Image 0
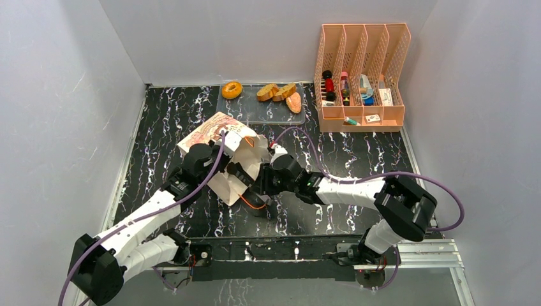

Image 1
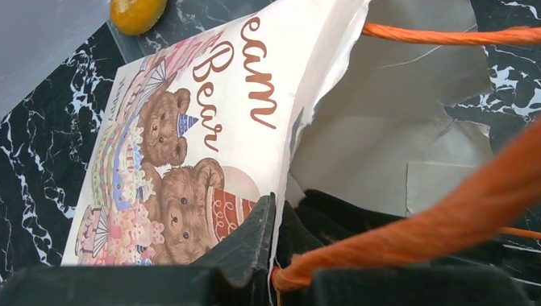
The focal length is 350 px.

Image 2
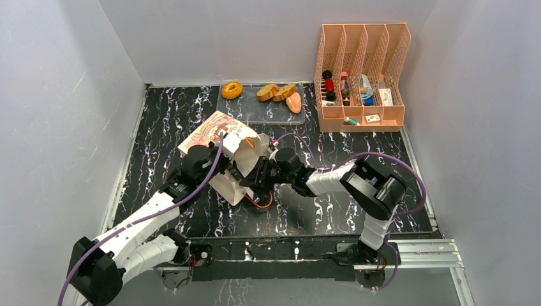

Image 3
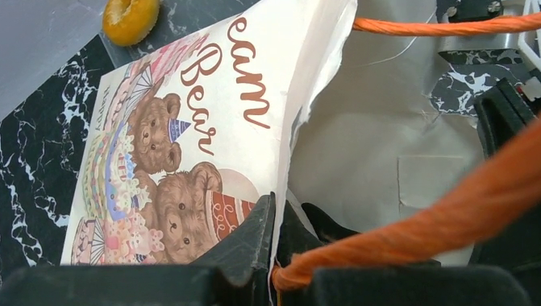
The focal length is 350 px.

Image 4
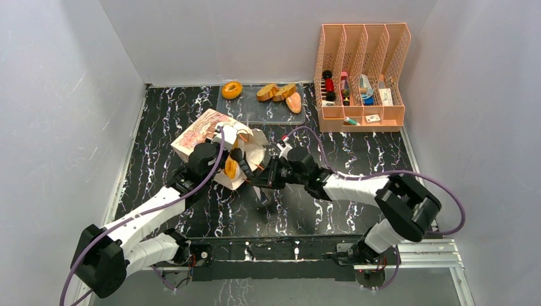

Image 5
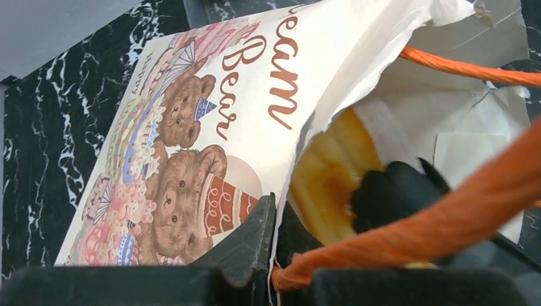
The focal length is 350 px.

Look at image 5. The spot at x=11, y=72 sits 22.7 in from the camera.
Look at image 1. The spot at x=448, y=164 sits 10.0 in from the camera.
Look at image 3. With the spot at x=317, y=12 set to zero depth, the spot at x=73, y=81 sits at 13.8 in.
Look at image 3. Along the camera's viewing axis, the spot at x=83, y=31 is 20.9 in out.
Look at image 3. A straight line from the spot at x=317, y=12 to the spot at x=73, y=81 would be 18.3 in long.
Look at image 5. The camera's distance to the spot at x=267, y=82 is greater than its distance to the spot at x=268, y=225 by 2.5 in.
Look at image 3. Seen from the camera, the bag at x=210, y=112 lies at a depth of 7.3 in.
